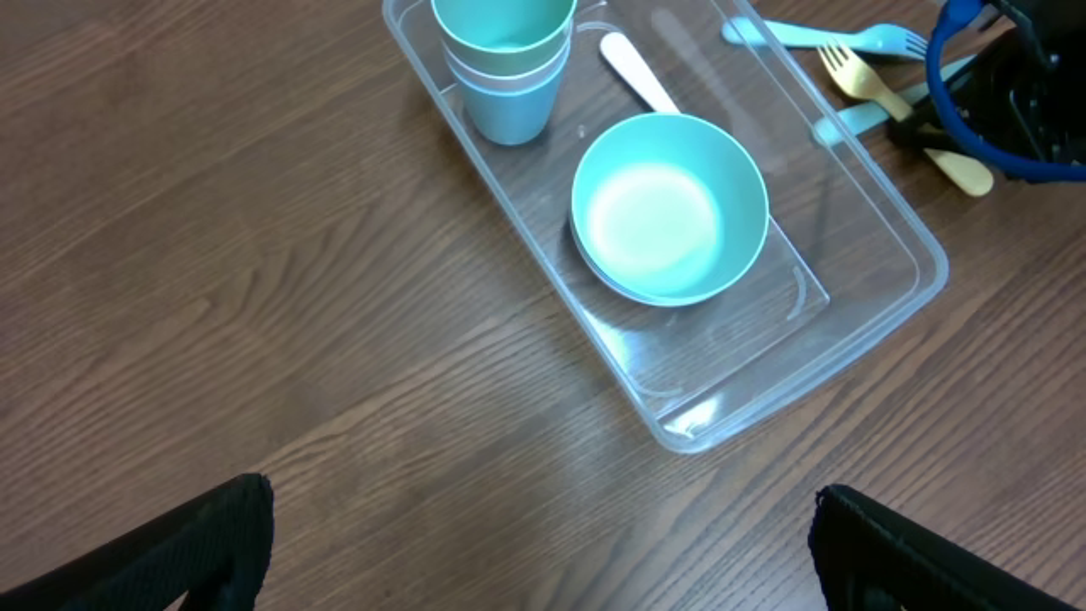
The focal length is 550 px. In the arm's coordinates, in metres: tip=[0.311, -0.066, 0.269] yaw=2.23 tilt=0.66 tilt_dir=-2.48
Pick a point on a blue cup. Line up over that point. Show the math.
Blue cup: at (506, 100)
Going straight down, the gripper lands at: (543, 443)
Error right in the image: about -0.024 m
Error up in the image: about 0.199 m
Image right, in the arm's axes = (cos(yaw), sin(yaw)) = (cos(2.23), sin(2.23)) = (-0.612, 0.790)
Image up, in the arm's axes = (-sin(yaw), cos(yaw)) = (-0.790, -0.612)
Move = error right * image right + error up * image up = -0.024 * (-0.612, 0.790) + 0.199 * (-0.790, -0.612) = (-0.143, -0.141) m
Goal = tip + move = (0.311, -0.066) + (-0.143, -0.141) = (0.168, -0.207) m
Distance to move = sqrt((-0.143)^2 + (-0.141)^2) = 0.201 m
Lined up before moving (within 0.02 m)? 0.201 >= 0.02, so no
